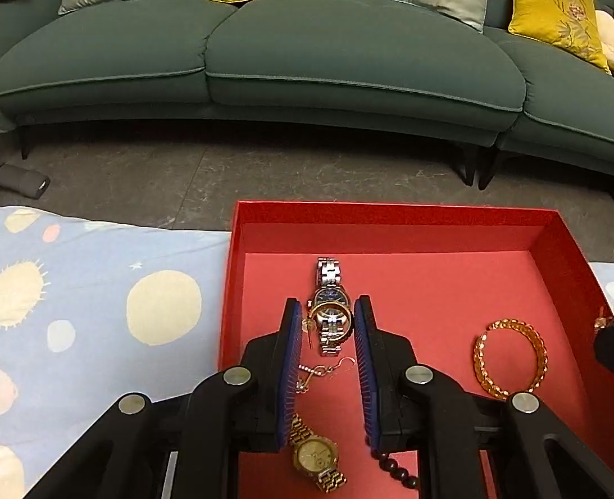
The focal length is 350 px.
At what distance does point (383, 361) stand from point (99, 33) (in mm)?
893

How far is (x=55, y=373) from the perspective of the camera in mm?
168

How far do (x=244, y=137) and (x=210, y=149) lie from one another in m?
0.107

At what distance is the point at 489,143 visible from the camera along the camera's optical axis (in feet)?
2.491

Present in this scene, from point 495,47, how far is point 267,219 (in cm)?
81.2

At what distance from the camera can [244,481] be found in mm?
148

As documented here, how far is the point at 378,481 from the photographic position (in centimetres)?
15.1

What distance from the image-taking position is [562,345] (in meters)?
0.199

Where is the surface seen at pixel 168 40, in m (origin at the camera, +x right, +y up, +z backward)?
(-0.298, 0.426, -0.588)

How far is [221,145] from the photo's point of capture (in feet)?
3.095

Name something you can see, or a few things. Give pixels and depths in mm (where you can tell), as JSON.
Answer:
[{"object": "green sofa", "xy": [329, 60], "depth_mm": 593}, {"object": "dangling earring", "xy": [323, 372], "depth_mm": 190}, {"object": "gold hoop earring", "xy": [329, 311]}, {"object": "amber bracelet", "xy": [512, 366]}, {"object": "gold watch", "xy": [315, 456], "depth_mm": 147}, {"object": "red tray", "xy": [239, 240]}]

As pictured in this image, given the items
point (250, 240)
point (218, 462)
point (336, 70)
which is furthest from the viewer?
point (336, 70)

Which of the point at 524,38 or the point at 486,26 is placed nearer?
the point at 524,38

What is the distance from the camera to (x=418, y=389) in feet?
0.240

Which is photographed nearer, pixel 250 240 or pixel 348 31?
pixel 250 240

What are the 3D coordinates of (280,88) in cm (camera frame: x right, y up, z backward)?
(-5.6, 31.3, -62.9)

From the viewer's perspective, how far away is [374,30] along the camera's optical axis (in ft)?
2.047

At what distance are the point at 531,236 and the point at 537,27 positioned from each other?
98.7cm
